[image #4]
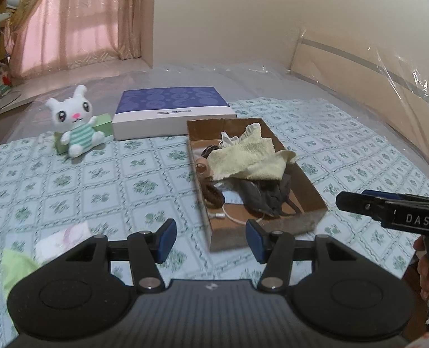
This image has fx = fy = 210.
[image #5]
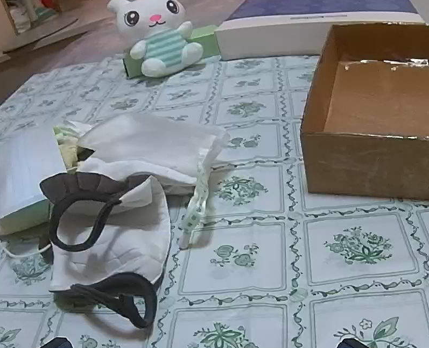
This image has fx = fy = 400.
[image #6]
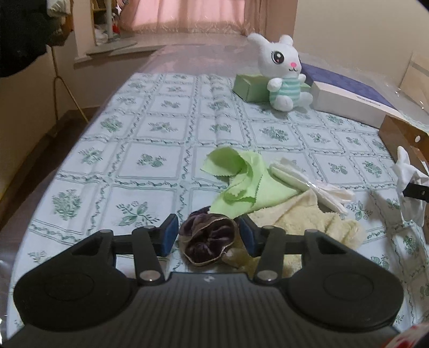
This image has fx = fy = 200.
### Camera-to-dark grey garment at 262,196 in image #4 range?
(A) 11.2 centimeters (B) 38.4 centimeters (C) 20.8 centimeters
(B) 38.4 centimeters

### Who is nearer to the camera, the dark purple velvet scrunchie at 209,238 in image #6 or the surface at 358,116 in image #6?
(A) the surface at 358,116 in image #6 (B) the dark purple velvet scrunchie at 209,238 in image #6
(B) the dark purple velvet scrunchie at 209,238 in image #6

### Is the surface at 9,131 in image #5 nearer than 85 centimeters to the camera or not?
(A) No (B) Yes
(B) Yes

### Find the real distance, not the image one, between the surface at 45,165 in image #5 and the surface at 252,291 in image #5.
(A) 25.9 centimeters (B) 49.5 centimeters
(A) 25.9 centimeters

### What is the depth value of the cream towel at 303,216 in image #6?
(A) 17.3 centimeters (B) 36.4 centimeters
(A) 17.3 centimeters

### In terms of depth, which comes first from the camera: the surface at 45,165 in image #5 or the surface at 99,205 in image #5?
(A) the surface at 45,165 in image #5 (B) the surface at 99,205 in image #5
(B) the surface at 99,205 in image #5

